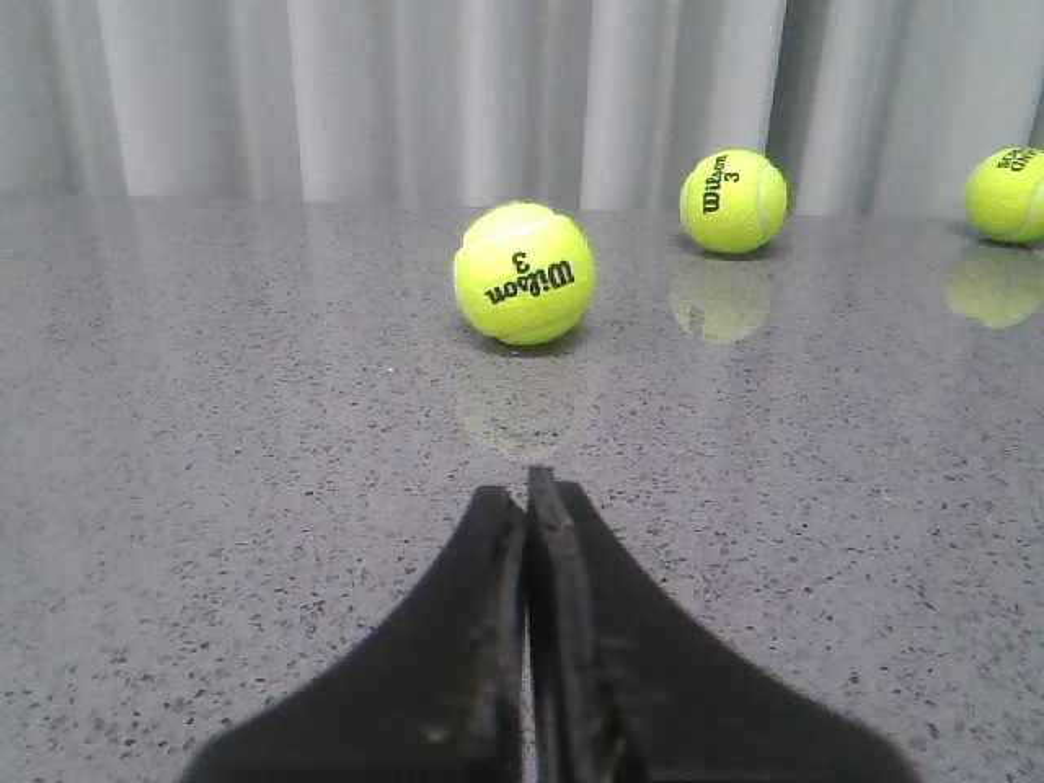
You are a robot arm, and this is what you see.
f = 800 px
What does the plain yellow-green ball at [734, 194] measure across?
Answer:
Around 6.6 cm
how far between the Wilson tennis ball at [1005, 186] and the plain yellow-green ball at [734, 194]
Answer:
Around 20.0 cm
